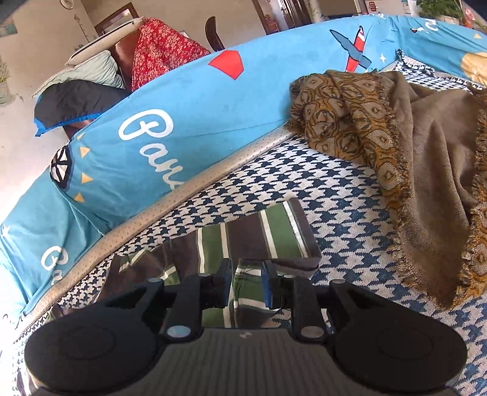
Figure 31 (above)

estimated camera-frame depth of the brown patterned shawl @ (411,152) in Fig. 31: 19.5 cm
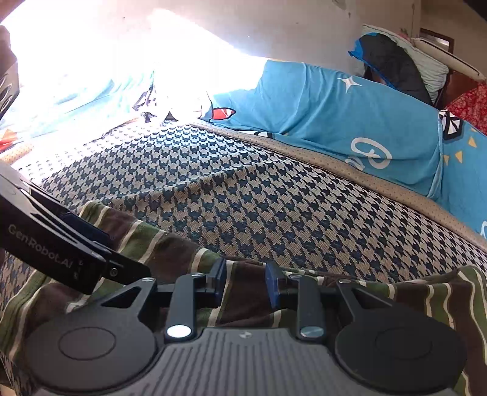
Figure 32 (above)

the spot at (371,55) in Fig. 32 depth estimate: 79.6 cm
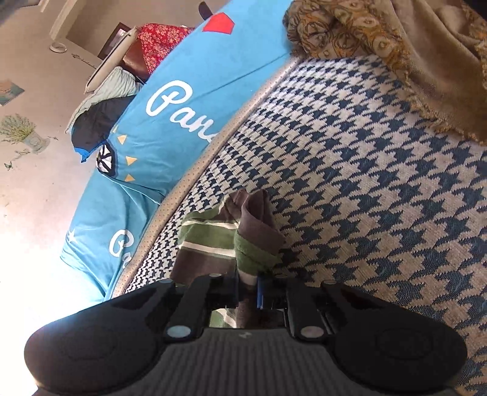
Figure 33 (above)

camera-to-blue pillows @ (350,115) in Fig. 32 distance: 34.5 cm
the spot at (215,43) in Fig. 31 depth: 138.2 cm
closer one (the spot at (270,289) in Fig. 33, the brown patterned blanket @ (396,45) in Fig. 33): The spot at (270,289) in Fig. 33
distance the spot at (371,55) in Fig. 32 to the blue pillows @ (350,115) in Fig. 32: 87.3 cm
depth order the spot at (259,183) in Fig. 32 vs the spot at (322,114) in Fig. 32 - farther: The spot at (322,114) in Fig. 32
